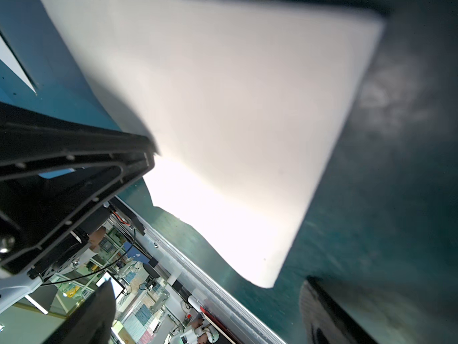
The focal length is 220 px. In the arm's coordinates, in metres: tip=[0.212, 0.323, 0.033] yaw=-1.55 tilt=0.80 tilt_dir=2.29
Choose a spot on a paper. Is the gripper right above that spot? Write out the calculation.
Paper: at (235, 76)
Where the gripper would land: (244, 238)
Gap right in the image ≈ -0.013 m
Gap up in the image ≈ 0.078 m
Image right, in the arm's axes = (cos(yaw), sin(yaw)) = (cos(-1.55), sin(-1.55)) = (0.021, -1.000)
Image up, in the arm's axes = (-sin(yaw), cos(yaw)) = (1.000, 0.021)
Move = gap right × image right + gap up × image up = -0.013 × (0.021, -1.000) + 0.078 × (1.000, 0.021) = (0.078, 0.015) m
Goal = tip + move = (0.212, 0.323) + (0.078, 0.015) = (0.290, 0.338) m
Length of the move = √(0.078² + 0.015²) = 0.079 m
Lined up (within 0.02 m)? 0.079 ≥ 0.02, so no
